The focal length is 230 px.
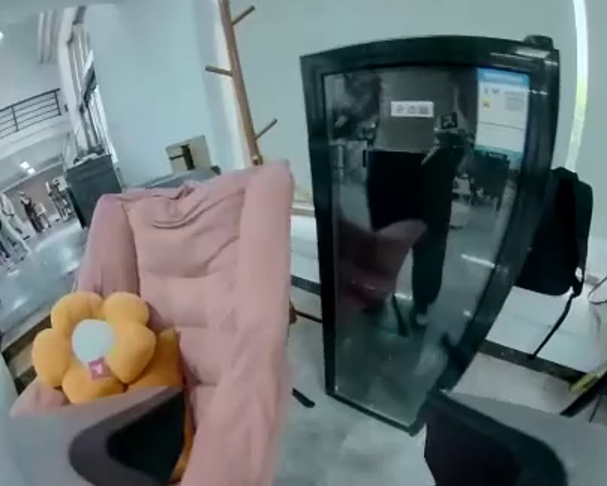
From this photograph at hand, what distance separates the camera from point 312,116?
0.383 meters

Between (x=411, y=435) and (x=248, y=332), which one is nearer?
(x=248, y=332)

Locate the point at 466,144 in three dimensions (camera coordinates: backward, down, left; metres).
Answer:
(-0.270, -0.143, -0.222)

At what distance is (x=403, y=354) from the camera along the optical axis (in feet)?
1.599

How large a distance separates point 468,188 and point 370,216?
0.546 ft

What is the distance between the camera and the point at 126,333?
0.424m

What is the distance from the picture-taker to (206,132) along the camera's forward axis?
132.4 cm

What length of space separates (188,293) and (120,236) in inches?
10.82

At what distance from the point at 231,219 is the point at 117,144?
3004 millimetres

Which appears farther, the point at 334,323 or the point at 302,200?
the point at 302,200

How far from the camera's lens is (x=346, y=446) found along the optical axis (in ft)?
1.931

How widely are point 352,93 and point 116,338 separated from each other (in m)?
0.693

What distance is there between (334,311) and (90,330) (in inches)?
24.50

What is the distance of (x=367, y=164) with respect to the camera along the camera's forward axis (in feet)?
1.207

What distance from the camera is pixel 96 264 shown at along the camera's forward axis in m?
0.496

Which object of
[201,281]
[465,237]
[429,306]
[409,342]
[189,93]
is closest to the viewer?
[465,237]

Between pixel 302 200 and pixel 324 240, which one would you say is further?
pixel 302 200

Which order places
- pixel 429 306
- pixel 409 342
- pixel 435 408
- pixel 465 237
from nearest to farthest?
pixel 435 408, pixel 465 237, pixel 429 306, pixel 409 342

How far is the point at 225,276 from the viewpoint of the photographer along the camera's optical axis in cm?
52.4

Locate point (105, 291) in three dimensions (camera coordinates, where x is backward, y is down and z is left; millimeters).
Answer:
(-490, 112, 544)

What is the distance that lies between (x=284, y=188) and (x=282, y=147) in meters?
0.941

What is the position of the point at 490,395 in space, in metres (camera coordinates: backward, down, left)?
(-0.650, 0.596, -0.799)

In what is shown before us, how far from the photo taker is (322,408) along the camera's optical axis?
2.394 ft
